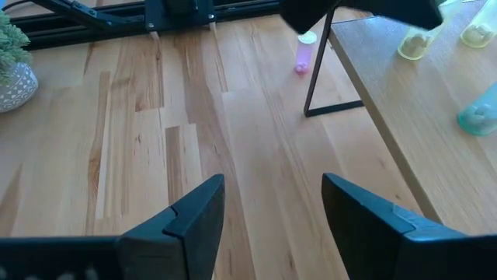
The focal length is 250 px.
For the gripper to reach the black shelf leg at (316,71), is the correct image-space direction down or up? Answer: Up
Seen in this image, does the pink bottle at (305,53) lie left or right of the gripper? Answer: Right
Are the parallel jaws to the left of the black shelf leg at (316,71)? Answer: Yes
